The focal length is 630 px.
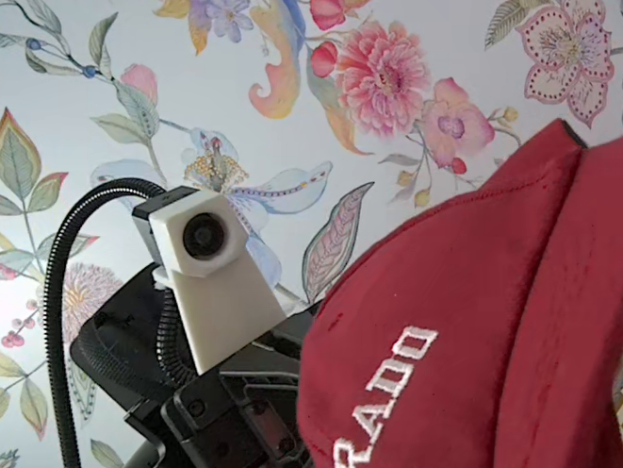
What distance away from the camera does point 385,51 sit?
2.729 feet

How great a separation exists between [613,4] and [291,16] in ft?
1.356

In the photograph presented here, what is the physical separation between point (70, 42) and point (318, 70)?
0.893 ft

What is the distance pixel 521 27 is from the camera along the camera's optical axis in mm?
809

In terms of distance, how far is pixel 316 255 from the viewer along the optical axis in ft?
2.780

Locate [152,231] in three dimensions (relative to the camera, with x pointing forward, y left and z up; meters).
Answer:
(0.326, 0.066, 0.000)

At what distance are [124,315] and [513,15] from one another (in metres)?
0.630

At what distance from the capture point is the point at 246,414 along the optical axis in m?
0.318

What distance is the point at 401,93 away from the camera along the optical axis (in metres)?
0.831

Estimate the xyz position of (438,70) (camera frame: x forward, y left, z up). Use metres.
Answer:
(0.824, -0.166, 0.196)

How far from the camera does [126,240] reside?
0.864 m

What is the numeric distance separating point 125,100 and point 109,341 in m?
0.526

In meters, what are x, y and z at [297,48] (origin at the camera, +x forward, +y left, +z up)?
(0.844, 0.006, 0.210)

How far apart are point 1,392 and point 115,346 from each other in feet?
1.853

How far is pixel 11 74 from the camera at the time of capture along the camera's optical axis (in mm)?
873

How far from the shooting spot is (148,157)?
2.833 ft

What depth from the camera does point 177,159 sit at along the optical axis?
2.820 ft

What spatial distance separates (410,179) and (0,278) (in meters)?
0.484
